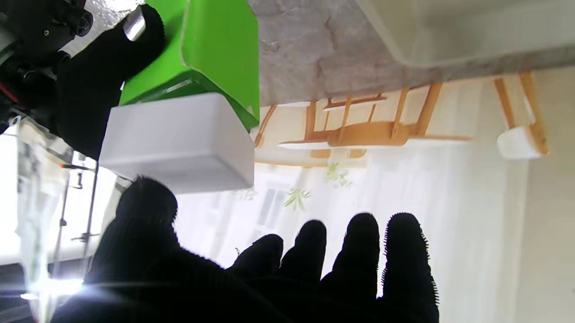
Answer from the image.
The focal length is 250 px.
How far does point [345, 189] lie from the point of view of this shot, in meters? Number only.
0.499
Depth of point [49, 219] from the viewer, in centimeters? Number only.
114.0
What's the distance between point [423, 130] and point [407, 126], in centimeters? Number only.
3.1
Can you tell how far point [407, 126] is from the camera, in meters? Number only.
0.463
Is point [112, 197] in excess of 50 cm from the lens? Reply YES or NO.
YES
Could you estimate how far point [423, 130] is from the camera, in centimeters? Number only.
43.9
